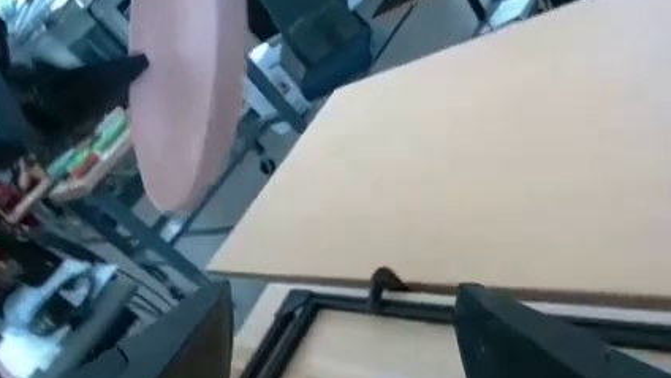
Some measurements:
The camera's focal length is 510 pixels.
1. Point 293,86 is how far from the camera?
about 346.2 centimetres
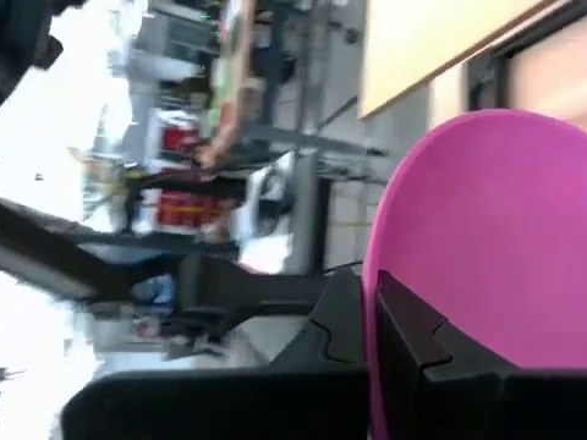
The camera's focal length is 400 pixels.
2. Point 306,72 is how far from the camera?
about 327.6 centimetres
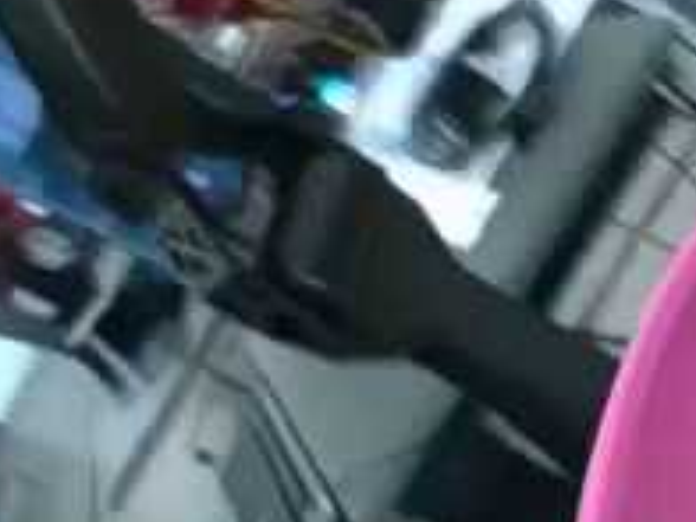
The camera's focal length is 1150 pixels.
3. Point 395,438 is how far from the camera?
about 91.0 centimetres
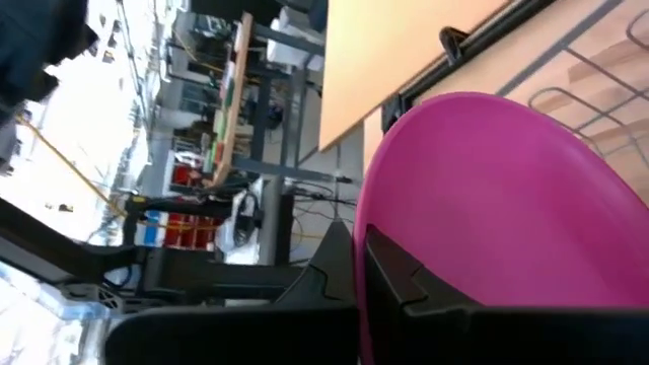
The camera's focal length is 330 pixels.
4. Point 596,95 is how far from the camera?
about 34.0 centimetres
